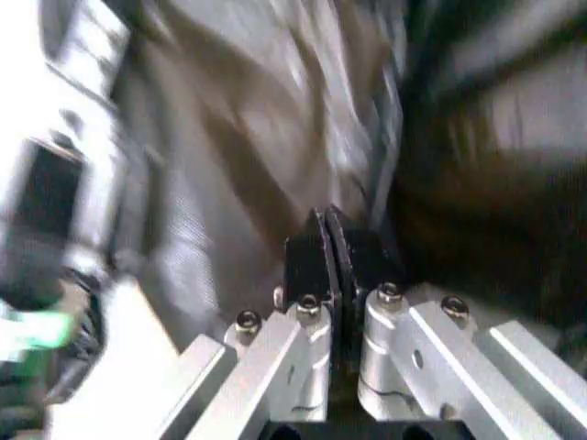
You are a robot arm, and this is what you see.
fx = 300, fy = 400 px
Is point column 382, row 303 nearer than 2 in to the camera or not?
no
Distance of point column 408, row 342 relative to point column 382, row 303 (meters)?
Close to 0.011 m.
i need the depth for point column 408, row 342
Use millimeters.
Somewhere near 79 mm.
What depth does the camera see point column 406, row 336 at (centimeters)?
Maybe 8.0 cm.
